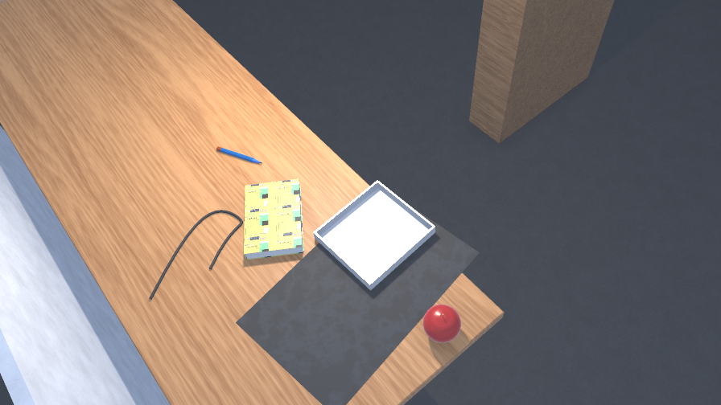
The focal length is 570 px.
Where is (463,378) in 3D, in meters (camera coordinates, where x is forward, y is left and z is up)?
(1.899, -0.340, -0.582)

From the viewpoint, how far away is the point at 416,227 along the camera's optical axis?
1245 millimetres

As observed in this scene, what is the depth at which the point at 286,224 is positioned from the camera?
1247 millimetres

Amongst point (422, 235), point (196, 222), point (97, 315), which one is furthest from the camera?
point (97, 315)

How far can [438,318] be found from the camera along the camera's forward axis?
41.71 inches

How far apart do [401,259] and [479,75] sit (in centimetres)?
130.2

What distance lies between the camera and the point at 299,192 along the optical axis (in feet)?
4.319

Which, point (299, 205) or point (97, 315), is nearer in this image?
point (299, 205)

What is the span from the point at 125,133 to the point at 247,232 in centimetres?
49.1

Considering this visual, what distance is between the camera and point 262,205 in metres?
1.281

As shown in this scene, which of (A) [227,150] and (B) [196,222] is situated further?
(A) [227,150]

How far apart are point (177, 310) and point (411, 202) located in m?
1.286

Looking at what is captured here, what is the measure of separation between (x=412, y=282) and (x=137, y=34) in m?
1.138

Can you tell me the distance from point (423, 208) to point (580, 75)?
970mm

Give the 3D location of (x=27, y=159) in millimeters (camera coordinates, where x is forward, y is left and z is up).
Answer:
(1449, 841, 109)

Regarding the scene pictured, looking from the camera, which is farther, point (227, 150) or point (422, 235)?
point (227, 150)

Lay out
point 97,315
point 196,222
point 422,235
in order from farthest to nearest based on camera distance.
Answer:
point 97,315 > point 196,222 > point 422,235

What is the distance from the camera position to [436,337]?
3.488 feet

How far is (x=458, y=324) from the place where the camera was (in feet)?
3.494

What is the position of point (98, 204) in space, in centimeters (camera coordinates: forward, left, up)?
(135.1, 61.7, -0.5)

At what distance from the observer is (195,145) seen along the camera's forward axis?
1434 millimetres

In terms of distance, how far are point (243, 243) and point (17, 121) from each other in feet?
2.534

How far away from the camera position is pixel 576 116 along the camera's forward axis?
8.179 ft
